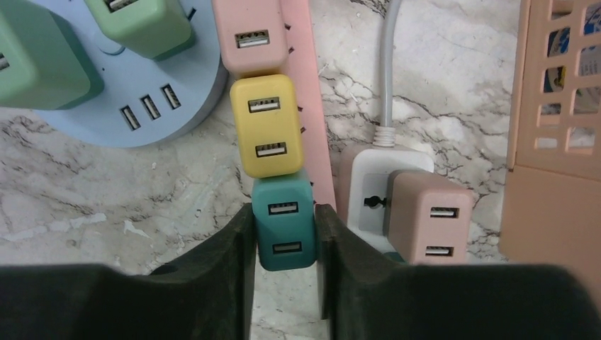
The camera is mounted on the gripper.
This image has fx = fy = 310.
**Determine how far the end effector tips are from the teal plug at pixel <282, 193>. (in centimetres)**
2.4 centimetres

